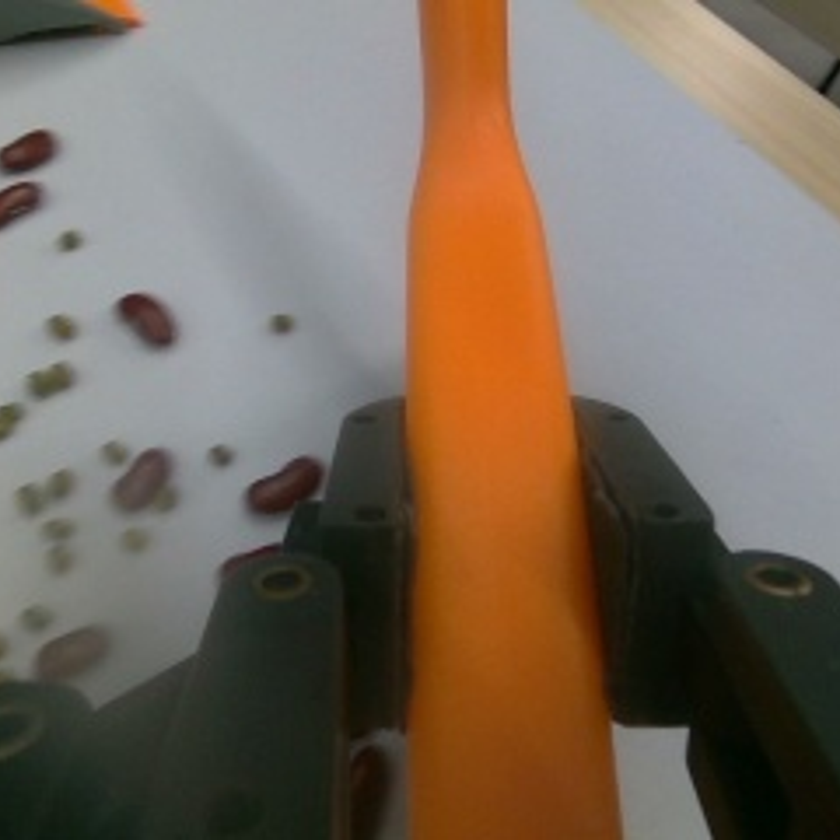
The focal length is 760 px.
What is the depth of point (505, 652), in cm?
7.7
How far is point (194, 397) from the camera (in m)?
0.167
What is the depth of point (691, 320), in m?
0.209
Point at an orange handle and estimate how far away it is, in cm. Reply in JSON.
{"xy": [509, 715], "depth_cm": 7.5}
